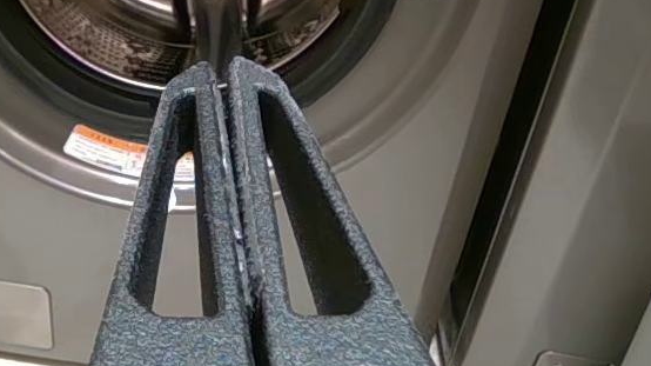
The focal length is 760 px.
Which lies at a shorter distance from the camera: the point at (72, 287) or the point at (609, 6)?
The point at (609, 6).
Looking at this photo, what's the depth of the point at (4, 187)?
Approximately 807 millimeters.
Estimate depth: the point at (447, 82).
Approximately 780 millimeters.
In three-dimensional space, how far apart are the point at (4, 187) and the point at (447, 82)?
Approximately 479 millimeters.
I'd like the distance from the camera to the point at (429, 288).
Approximately 951 millimeters.
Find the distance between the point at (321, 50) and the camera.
Approximately 808 millimeters.
